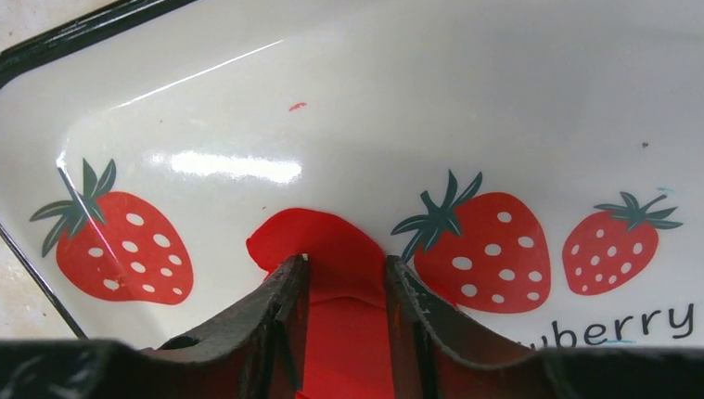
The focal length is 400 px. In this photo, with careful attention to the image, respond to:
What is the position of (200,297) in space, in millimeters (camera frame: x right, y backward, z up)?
(-61, -162, -40)

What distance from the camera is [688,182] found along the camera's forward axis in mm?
130

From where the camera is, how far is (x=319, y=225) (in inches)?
5.69

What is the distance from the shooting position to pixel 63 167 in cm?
14.4

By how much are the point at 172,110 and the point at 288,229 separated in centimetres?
5.6

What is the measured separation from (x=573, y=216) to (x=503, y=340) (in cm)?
8.1

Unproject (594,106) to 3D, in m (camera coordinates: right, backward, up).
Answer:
(0.075, -0.123, 0.029)

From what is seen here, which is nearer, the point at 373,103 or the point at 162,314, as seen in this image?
the point at 373,103

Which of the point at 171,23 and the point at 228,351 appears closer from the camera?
the point at 228,351

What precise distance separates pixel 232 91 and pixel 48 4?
6.2 centimetres

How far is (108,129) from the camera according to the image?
0.450ft

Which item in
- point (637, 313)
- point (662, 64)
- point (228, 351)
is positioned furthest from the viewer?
point (637, 313)

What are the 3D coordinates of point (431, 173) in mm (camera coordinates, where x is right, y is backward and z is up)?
(27, -135, 9)

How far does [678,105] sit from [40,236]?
231 millimetres

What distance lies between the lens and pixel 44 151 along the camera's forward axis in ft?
0.467

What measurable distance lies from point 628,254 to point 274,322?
129 millimetres

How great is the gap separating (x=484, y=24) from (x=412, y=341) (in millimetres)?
92

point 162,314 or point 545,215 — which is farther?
point 162,314

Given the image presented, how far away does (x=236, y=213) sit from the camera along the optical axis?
0.479 ft

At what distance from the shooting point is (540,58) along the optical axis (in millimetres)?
119

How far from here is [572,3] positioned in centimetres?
11.3

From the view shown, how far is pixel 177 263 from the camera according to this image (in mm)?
156

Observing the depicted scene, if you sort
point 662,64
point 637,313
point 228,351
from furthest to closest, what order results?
point 637,313, point 662,64, point 228,351
